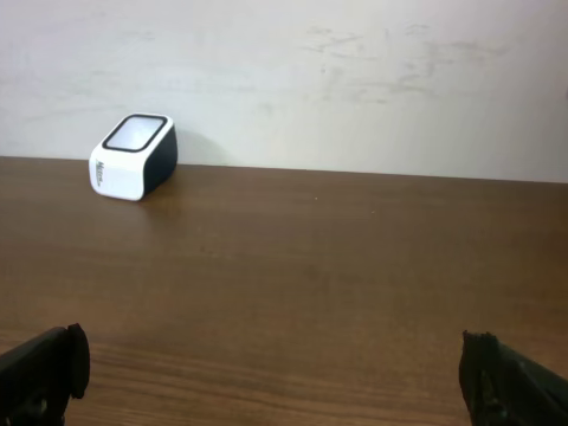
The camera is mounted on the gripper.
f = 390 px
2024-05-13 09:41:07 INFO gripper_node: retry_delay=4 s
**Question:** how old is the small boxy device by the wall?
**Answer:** Can't tell from a photo.

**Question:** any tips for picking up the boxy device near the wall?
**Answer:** Grip the sides gently, avoid the window.

**Question:** Give me the direct distance from the scanner at 134,156 to pixel 116,317. Answer in centimeters. Number only.
**Answer:** 24.4

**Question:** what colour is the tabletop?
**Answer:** The tabletop is brown.

**Question:** How far off is pixel 271,369 from whoever took this picture (centimeters)? Number only.
**Answer:** 29.2

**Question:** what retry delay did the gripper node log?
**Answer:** The logged retry delay is 4 s.

**Question:** dist pixel 271,369 to pixel 298,258 (centimeters)? Number only.
**Answer:** 14.6

**Question:** depth from camera for the scanner at 134,156
Answer in centimeters. Number only.
**Answer:** 50.3

